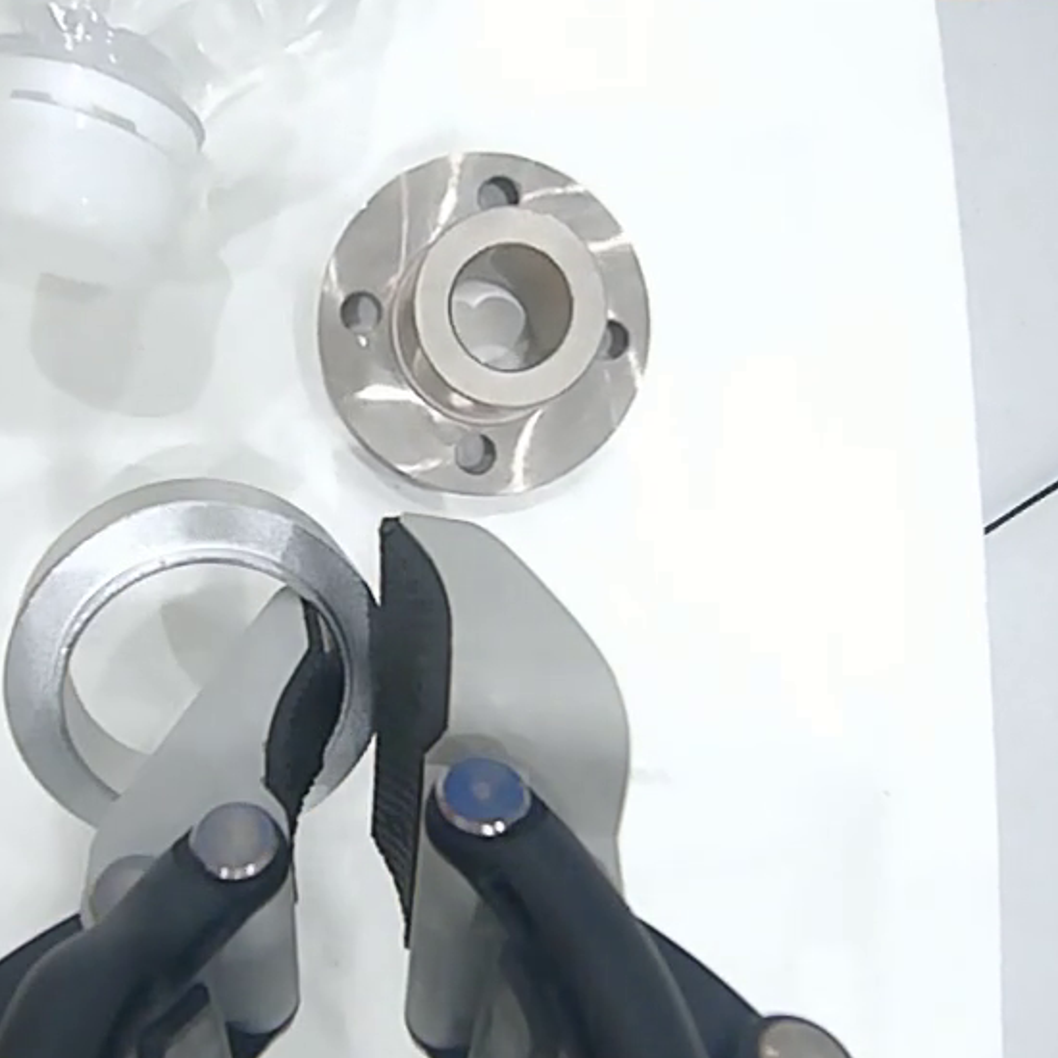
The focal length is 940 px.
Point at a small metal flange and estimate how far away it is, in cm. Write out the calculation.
Location: (483, 310)
Edges: (451, 491), (517, 159)
Size in the image = √((517 - 451)² + (491 - 159)²) = 338 px
True size ≈ 5.9 cm
Distance from the camera = focal length · true size / size in the image = 940 · 5.9 / 338 = 16.4 cm
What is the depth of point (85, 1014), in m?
0.07
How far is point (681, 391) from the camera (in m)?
0.17
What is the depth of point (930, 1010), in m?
0.18
